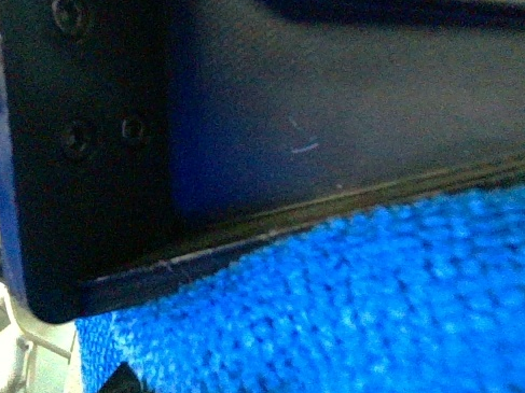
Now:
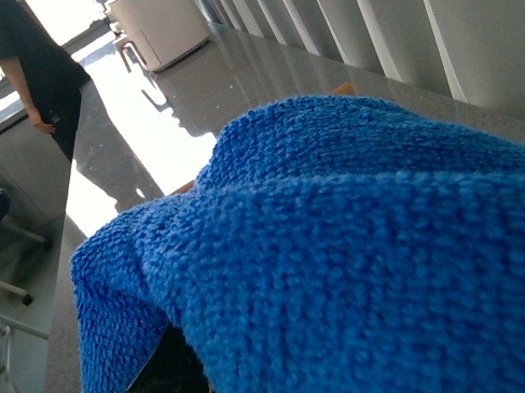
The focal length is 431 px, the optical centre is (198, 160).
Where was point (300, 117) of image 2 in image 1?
moved
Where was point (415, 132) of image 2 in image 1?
moved
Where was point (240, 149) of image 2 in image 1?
moved
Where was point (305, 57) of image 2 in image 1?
hidden
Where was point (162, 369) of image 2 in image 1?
on the gripper
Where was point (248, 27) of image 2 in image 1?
hidden
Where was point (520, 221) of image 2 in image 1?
on the gripper
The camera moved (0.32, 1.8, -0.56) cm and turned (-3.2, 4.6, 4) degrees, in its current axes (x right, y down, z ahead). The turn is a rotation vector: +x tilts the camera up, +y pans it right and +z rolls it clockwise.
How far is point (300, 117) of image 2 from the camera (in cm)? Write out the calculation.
Match in image 1: it moved, so can't triangulate
Depth by eye ≈ 8.8 cm
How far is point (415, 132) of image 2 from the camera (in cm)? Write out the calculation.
Match in image 1: it moved, so can't triangulate
Depth by eye ≈ 8.1 cm
